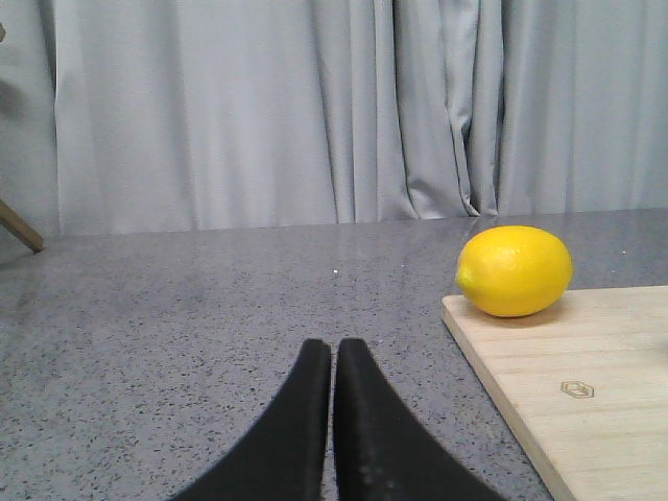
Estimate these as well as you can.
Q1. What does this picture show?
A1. It shows a speckled grey tabletop with a light wooden board and a yellow rounded item on the right, a dark gripper at the bottom, and pale grey curtains behind.

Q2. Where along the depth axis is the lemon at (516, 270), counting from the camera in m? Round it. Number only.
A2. 0.34

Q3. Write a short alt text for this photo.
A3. A rounded yellow object rests at the corner of a pale wooden board on a speckled grey surface.

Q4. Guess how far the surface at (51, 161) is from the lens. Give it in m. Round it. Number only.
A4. 0.68

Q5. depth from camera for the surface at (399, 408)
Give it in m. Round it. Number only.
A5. 0.08

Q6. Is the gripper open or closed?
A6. The gripper looks closed, with its dark fingers together.

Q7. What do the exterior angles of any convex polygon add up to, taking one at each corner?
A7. They add up to 360 degrees.

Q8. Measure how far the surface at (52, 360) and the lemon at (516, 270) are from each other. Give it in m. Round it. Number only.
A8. 0.33

